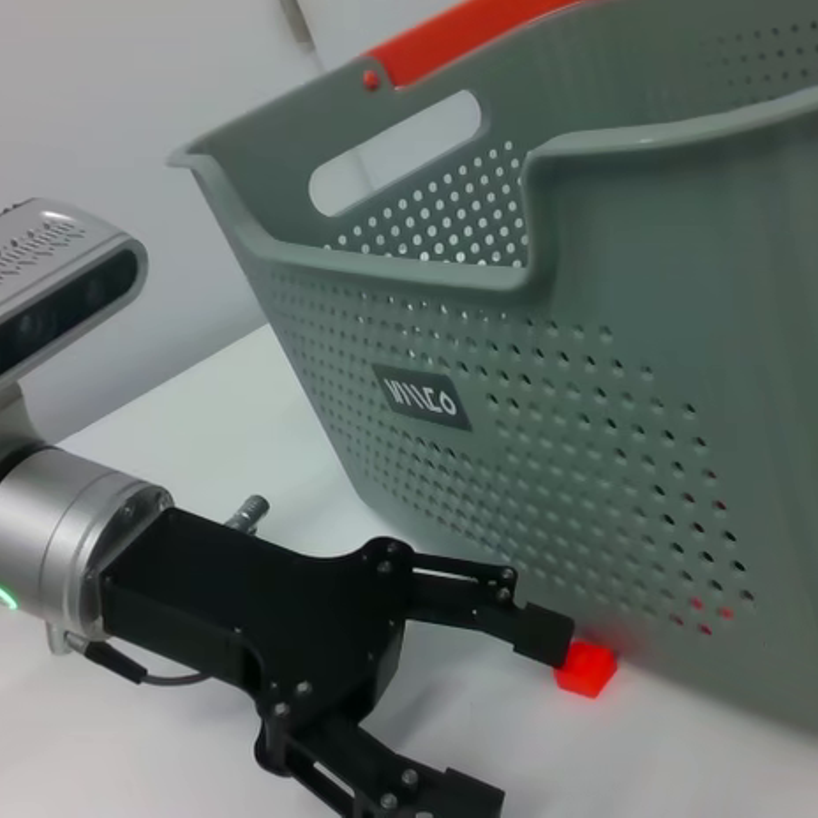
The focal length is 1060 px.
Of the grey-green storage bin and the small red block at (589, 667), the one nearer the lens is the grey-green storage bin.
